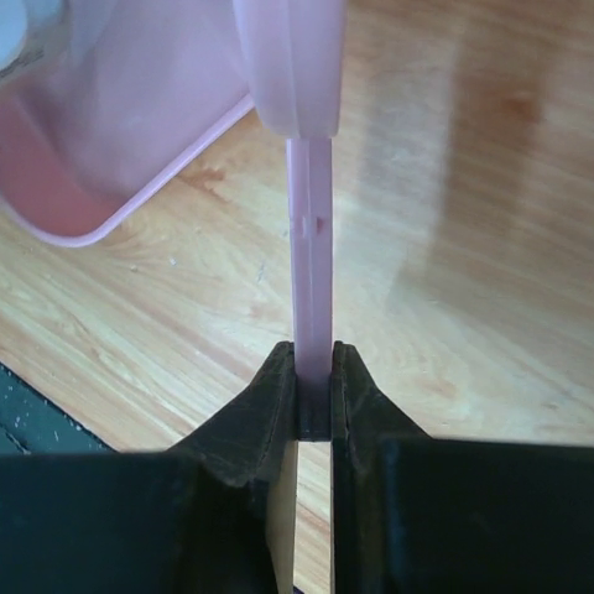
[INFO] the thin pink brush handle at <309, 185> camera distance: 10.8 centimetres
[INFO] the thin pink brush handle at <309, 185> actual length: 6.3 centimetres
